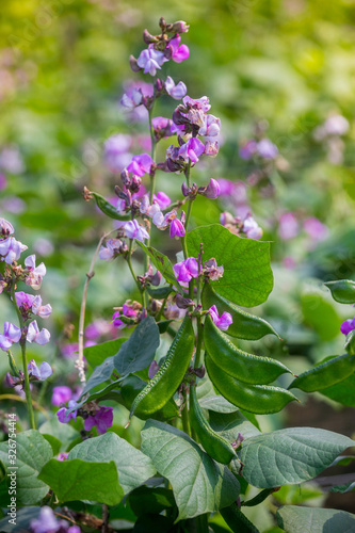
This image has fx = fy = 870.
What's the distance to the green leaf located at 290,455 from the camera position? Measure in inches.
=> The green leaf located at 290,455 sits about 22.3 inches away.
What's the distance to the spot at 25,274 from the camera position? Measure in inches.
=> The spot at 25,274 sits about 23.7 inches away.
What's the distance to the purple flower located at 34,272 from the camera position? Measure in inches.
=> The purple flower located at 34,272 sits about 23.7 inches away.
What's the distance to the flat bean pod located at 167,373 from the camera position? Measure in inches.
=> The flat bean pod located at 167,373 sits about 22.6 inches away.
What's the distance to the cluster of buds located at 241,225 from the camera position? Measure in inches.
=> The cluster of buds located at 241,225 sits about 28.3 inches away.
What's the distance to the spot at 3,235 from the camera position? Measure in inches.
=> The spot at 3,235 sits about 23.5 inches away.
